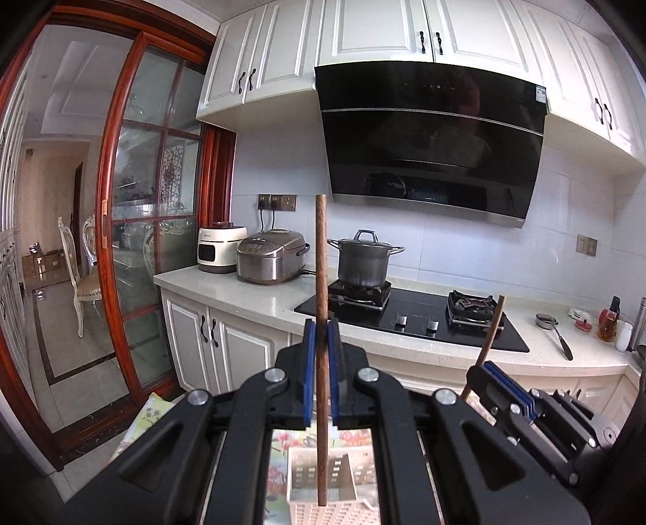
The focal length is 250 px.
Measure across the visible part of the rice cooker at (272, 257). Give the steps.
Real size ~ 31.5 cm
Edge pixels: (236, 257), (304, 257)
Size in pixels = 304 - 236 = 68 px
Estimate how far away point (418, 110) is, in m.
0.74
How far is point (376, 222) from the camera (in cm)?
118.1
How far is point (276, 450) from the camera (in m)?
0.37
